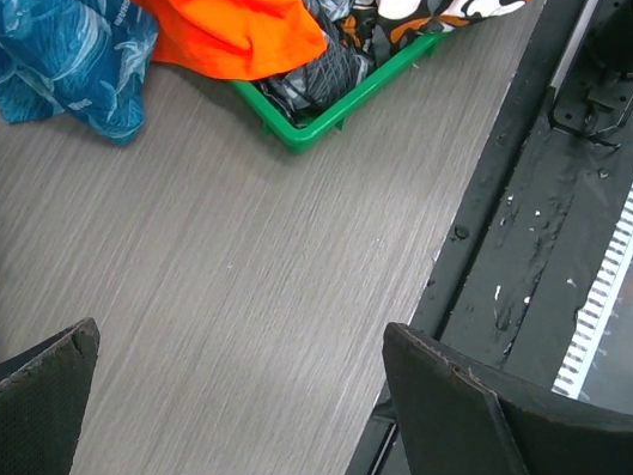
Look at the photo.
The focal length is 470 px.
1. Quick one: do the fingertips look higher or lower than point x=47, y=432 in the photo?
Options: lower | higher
higher
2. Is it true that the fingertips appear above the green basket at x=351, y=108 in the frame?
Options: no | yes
no
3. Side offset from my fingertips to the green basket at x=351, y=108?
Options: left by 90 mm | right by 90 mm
right by 90 mm
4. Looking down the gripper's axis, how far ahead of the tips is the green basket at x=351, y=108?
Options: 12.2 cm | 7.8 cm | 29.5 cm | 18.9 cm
29.5 cm
